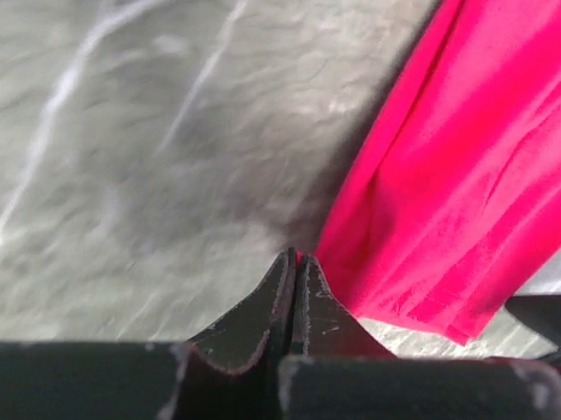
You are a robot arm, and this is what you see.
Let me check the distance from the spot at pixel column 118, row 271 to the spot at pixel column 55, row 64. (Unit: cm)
7.0 centimetres
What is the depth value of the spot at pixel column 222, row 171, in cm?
15.6 centimetres
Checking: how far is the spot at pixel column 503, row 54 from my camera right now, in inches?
6.8 inches
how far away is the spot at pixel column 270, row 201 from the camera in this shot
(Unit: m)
0.172 metres
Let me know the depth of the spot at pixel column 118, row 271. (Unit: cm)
16.0 centimetres
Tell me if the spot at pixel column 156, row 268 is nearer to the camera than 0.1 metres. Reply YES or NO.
NO
